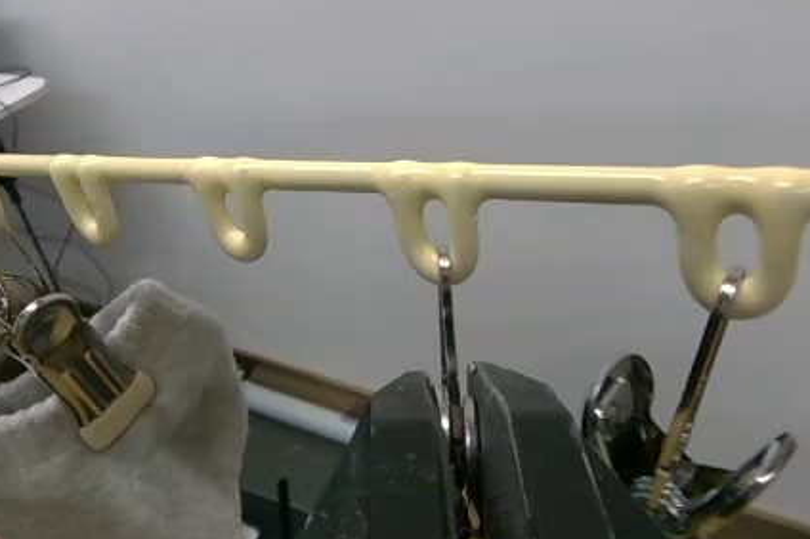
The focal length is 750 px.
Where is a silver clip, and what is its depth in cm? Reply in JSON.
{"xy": [104, 392], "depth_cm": 16.4}
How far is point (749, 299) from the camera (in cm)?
8.4
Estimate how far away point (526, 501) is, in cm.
7.0
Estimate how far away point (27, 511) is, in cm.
16.5
